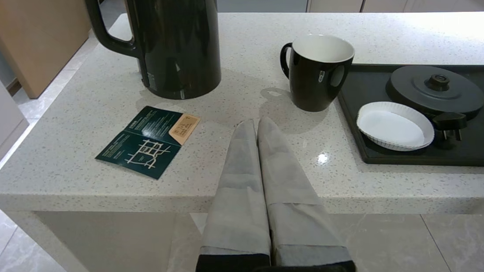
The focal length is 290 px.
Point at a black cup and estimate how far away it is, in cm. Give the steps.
Position in the image: (322, 54)
Edge pixels: (297, 106), (324, 35)
Apparent size = √((324 − 297)² + (106 − 35)²) = 76 px
True size ≈ 11.9 cm
Depth = focal length × true size ÷ apparent size = 290 × 11.9 ÷ 76 = 45.4 cm
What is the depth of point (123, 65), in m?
0.568
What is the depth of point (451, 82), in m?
0.482
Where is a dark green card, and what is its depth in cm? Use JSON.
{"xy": [146, 146], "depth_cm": 40.4}
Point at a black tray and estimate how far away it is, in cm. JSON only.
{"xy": [482, 150], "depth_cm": 39.6}
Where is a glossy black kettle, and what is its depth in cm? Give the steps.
Position in the image: (173, 44)
Edge pixels: (99, 40), (218, 40)
Apparent size = 218 − 99 = 119 px
True size ≈ 18.1 cm
Depth = focal length × true size ÷ apparent size = 290 × 18.1 ÷ 119 = 44.1 cm
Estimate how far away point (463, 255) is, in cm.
110.1
